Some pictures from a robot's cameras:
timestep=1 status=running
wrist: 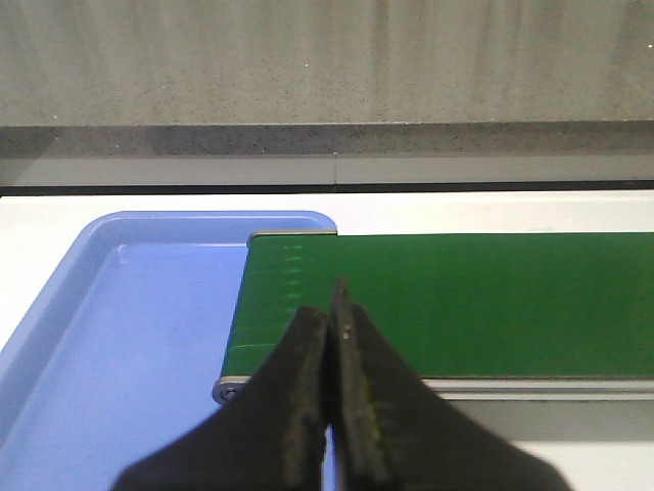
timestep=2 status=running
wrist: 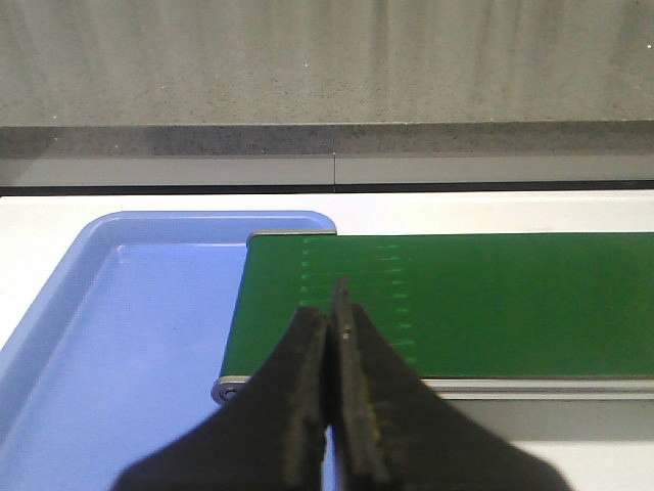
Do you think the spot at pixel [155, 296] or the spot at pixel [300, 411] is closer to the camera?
The spot at pixel [300, 411], by the look of it.
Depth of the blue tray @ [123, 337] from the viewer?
Approximately 44.0 centimetres.
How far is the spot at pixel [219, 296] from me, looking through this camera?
Roughly 47.8 centimetres.
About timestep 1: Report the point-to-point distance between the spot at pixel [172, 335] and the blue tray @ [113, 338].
About 5.0 centimetres.
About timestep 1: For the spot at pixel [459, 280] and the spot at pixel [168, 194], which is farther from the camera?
The spot at pixel [168, 194].
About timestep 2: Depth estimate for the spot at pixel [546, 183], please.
It's roughly 62.2 centimetres from the lens.
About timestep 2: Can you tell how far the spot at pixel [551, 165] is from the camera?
Its depth is about 60.6 centimetres.
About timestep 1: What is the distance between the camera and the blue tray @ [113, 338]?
The blue tray @ [113, 338] sits about 43.8 centimetres away.
